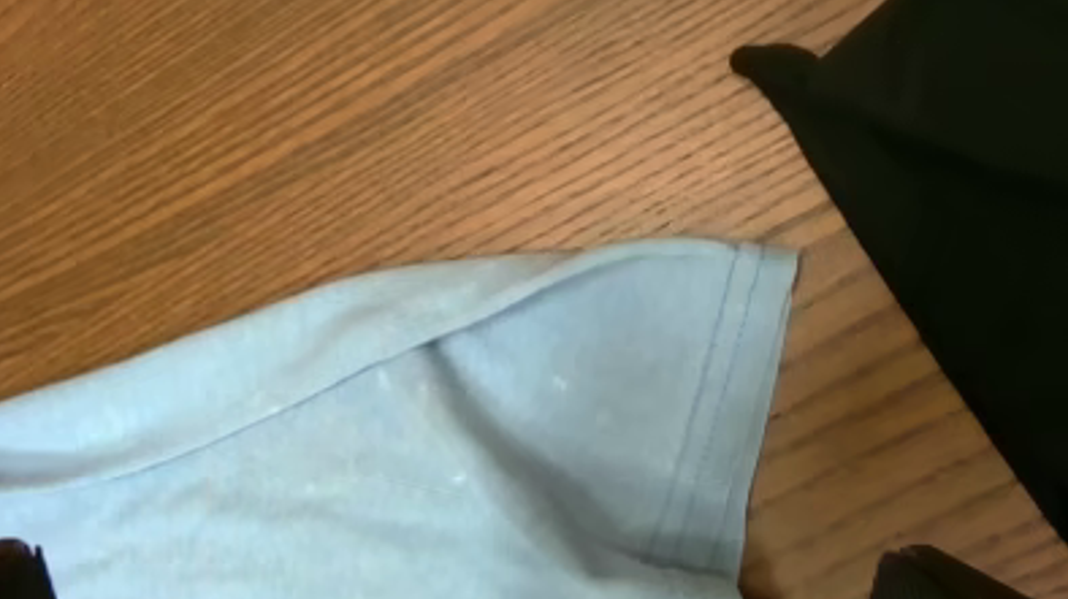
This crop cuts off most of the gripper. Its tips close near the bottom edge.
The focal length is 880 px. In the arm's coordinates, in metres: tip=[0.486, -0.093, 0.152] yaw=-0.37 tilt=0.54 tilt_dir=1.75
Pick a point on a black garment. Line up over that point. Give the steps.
Black garment: pixel (1058, 120)
Where the gripper would land: (626, 407)
Offset right in the image ≈ 0.103 m
Offset up in the image ≈ 0.073 m
Image right, in the arm's axes = (cos(yaw), sin(yaw)) = (cos(-0.37), sin(-0.37)) = (0.932, -0.362)
Image up, in the arm's axes = (-sin(yaw), cos(yaw)) = (0.362, 0.932)
Move = offset right × image right + offset up × image up = 0.103 × (0.932, -0.362) + 0.073 × (0.362, 0.932) = (0.122, 0.031) m
New position = tip + move = (0.486, -0.093) + (0.122, 0.031) = (0.608, -0.062) m
Length of the move = √(0.122² + 0.031²) = 0.126 m
Lined up before the move (within 0.02 m)? 0.126 ≥ 0.02, so no
